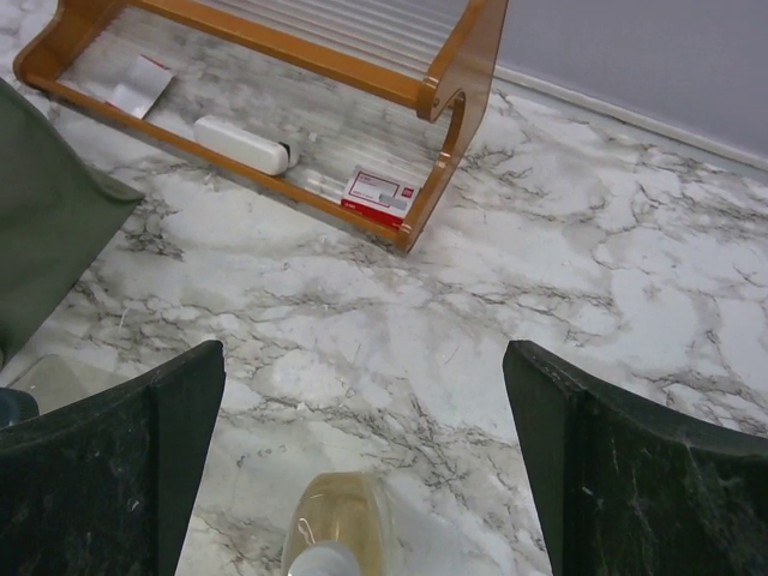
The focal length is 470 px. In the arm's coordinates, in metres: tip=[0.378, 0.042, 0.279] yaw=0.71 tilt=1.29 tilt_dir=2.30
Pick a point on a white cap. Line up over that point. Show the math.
White cap: at (327, 558)
Going straight down, the gripper lands at: (390, 438)
Gap right in the picture ≈ -0.023 m
Gap up in the picture ≈ -0.068 m
Picture right, in the arm's axes = (cos(yaw), sin(yaw)) = (cos(0.71), sin(0.71)) = (0.758, 0.652)
Picture up, in the arm's axes = (-sin(yaw), cos(yaw)) = (-0.652, 0.758)
Move = gap right × picture right + gap up × picture up = -0.023 × (0.758, 0.652) + (-0.068) × (-0.652, 0.758) = (0.027, -0.067) m
Target = tip + move = (0.378, 0.042) + (0.027, -0.067) = (0.405, -0.025) m
Length of the move = √(0.027² + (-0.067)²) = 0.072 m
Lined up already (within 0.02 m)? 0.072 ≥ 0.02, so no
